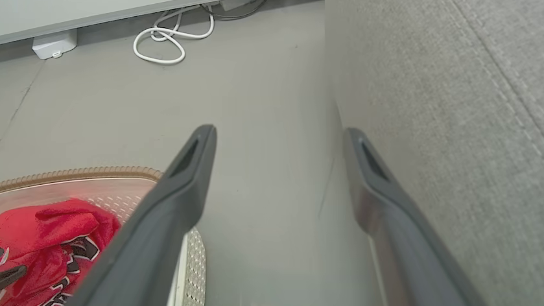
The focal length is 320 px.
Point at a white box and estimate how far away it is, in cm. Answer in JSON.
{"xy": [54, 45], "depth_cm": 73.6}
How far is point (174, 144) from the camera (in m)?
0.549
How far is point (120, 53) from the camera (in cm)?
72.3
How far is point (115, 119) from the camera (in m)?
0.603
